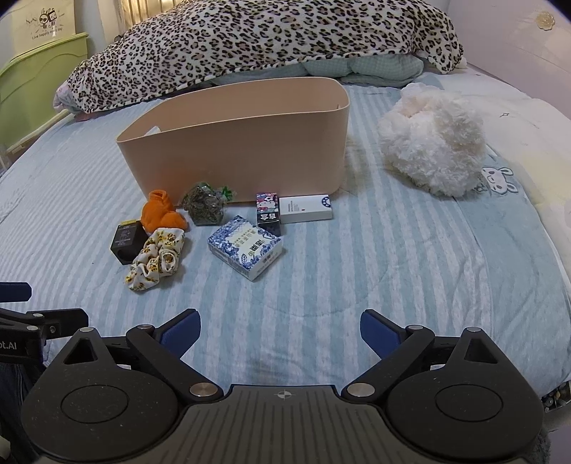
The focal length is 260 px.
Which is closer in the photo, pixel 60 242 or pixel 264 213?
pixel 264 213

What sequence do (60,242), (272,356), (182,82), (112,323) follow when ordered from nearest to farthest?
(272,356), (112,323), (60,242), (182,82)

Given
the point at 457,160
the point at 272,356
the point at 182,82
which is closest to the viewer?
the point at 272,356

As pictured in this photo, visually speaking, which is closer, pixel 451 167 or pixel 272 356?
pixel 272 356

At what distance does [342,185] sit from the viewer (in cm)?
33.9

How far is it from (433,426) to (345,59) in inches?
33.86

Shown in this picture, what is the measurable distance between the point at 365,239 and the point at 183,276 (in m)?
0.196

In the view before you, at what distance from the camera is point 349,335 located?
218 mm

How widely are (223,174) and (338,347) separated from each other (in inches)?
8.53

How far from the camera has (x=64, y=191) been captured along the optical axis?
0.419 metres

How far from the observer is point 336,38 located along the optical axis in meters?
0.566

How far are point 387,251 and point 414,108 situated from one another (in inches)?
9.91

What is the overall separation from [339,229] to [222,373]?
0.625 ft

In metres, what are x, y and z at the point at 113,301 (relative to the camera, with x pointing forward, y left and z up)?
(0.249, 0.187, -0.055)

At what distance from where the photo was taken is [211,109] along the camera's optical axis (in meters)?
0.404

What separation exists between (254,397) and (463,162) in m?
0.353

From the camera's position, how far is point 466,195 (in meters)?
0.320

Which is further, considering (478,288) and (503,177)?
(503,177)

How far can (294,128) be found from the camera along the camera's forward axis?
24.3 centimetres

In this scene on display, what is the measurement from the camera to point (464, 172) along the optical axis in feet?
0.920

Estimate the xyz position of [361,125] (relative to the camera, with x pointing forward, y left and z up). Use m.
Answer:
(0.470, -0.153, 0.246)

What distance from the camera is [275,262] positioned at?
26.9 centimetres

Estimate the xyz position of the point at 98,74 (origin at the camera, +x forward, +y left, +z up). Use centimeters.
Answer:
(65.2, 69.3, 66.4)
